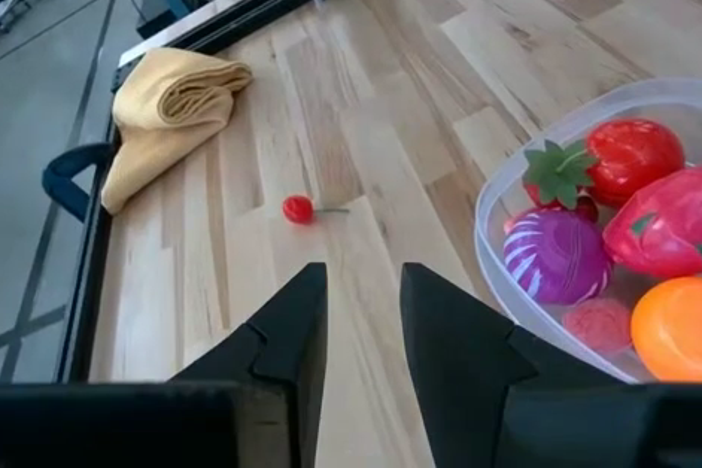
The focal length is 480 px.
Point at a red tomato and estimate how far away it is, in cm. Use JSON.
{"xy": [634, 146], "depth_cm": 25.7}
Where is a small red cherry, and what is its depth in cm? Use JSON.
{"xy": [297, 206], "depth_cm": 38.9}
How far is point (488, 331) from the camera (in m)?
0.073
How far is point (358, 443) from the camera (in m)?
0.273
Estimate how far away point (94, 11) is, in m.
4.225
